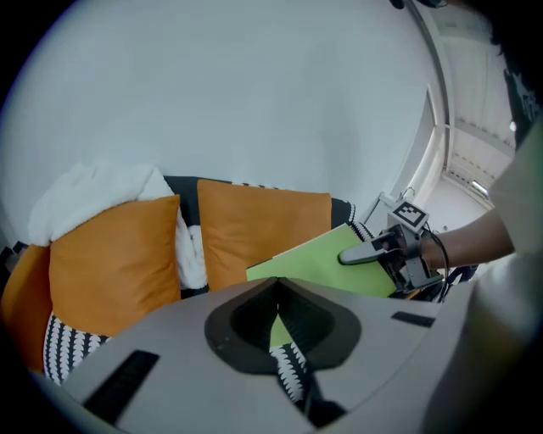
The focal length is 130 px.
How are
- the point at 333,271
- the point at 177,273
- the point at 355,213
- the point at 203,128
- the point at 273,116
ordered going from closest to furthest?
the point at 333,271, the point at 177,273, the point at 203,128, the point at 273,116, the point at 355,213

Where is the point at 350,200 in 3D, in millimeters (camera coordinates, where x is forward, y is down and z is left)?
(827, -118, -557)

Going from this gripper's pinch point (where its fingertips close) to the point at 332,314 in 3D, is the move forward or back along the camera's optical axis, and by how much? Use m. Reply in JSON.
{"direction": "back", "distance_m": 0.058}

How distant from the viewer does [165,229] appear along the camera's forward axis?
0.28 meters

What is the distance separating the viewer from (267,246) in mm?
377

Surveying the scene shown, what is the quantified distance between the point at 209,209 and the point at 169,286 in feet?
0.77

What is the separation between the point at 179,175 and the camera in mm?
387

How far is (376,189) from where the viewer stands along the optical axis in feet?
2.92

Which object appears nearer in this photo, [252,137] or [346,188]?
[252,137]

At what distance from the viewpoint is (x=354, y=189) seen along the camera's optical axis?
0.78 meters

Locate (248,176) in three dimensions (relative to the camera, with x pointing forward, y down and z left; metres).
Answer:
(0.492, -0.161, 0.097)

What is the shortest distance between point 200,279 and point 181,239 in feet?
0.46

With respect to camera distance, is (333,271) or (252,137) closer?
(333,271)

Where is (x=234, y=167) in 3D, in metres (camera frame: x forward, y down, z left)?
(0.453, -0.187, 0.142)

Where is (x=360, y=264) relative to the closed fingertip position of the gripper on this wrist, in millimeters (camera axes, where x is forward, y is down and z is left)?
(81, 31, -145)

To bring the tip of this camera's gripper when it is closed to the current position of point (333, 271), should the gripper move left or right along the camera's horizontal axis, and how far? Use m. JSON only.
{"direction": "right", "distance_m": 0.096}

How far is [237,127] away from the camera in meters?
0.38

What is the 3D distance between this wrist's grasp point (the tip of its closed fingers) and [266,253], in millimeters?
271

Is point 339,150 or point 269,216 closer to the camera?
point 269,216

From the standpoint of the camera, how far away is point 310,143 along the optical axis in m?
0.50

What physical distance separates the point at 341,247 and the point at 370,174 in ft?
2.81

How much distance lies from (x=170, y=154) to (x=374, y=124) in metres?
1.02

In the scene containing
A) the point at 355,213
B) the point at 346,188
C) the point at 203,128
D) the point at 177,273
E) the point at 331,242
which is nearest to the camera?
the point at 331,242

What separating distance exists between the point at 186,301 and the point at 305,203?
43.4 centimetres

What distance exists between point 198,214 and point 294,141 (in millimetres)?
462

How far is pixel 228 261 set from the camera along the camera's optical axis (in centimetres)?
34.5

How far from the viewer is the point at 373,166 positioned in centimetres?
72.7
